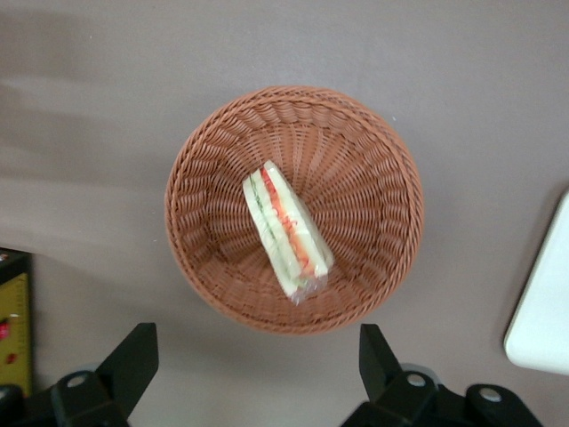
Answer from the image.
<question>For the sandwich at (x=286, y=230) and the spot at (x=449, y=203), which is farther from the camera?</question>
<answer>The spot at (x=449, y=203)</answer>
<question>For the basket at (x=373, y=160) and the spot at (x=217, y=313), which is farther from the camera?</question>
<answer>The spot at (x=217, y=313)</answer>
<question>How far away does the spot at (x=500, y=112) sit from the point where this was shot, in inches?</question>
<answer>Around 15.9 in</answer>
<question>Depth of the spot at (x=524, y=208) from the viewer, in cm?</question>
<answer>Around 43.2 cm</answer>
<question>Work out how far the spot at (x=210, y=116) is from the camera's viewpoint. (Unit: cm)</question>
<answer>Around 36.2 cm</answer>
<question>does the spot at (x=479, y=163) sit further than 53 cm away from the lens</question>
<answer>No</answer>
